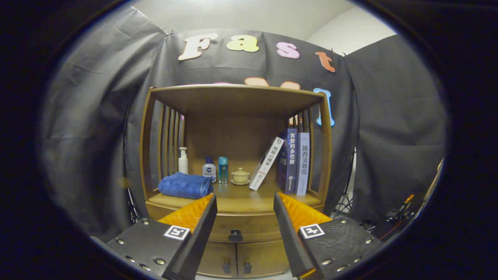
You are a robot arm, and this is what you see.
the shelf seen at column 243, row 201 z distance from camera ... 400 millimeters
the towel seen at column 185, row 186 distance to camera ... 380 millimeters
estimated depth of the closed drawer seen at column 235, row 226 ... 298 millimeters
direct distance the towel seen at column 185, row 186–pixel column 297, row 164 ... 383 millimeters
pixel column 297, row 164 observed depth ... 460 millimeters
